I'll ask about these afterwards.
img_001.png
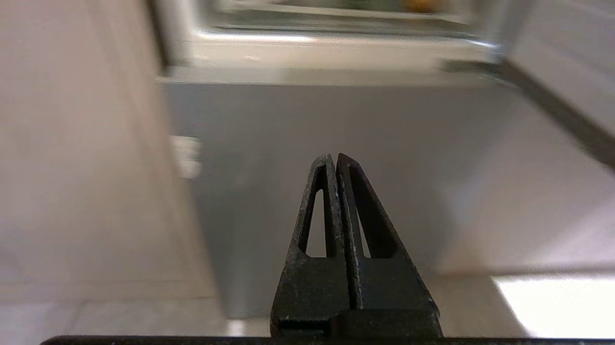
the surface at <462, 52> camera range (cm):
58.3
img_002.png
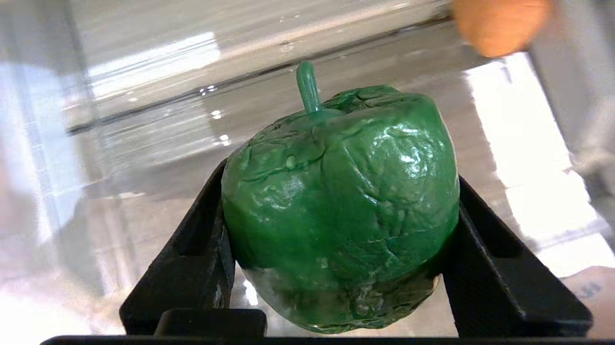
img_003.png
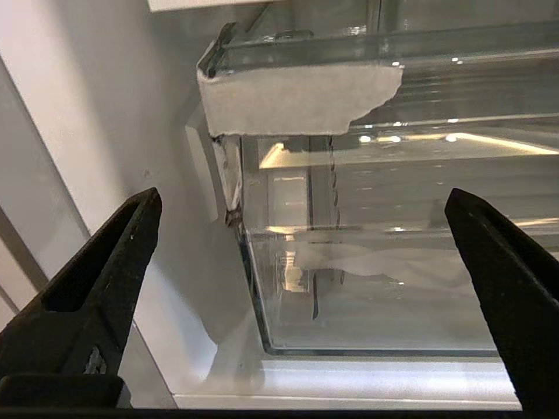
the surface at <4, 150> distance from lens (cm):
14.0
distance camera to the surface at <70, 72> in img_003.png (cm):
12.4
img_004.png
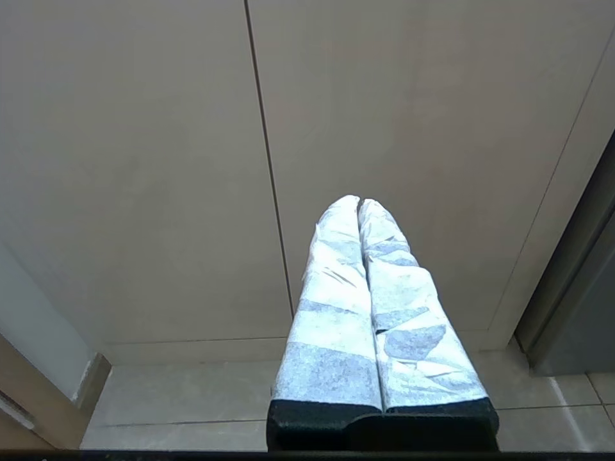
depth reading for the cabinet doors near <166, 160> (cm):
68.5
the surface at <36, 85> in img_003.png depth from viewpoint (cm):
12.4
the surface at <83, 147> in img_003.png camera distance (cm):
13.9
